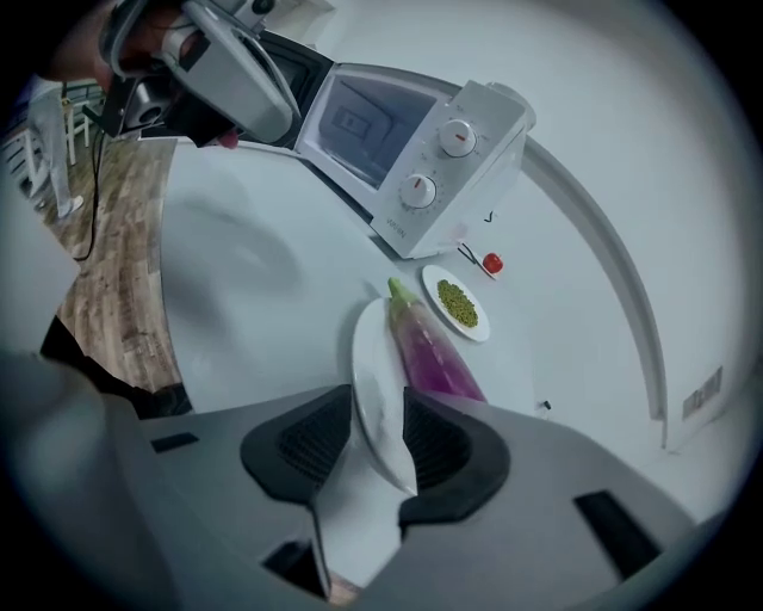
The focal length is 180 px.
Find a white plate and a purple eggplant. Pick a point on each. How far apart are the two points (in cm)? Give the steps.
White plate: pixel (367, 376), depth ≈ 12.3 cm
Purple eggplant: pixel (432, 352), depth ≈ 13.3 cm
Gap across the image ≈ 5.1 cm
Depth gap = 13.3 - 12.3 = 1.0 cm
Total distance = √(gap across the image² + depth gap²) = √(5.1² + 1.0²) = 5.2 cm
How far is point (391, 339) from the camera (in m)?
0.152
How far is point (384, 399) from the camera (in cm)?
12.1
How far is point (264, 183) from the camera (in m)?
0.225
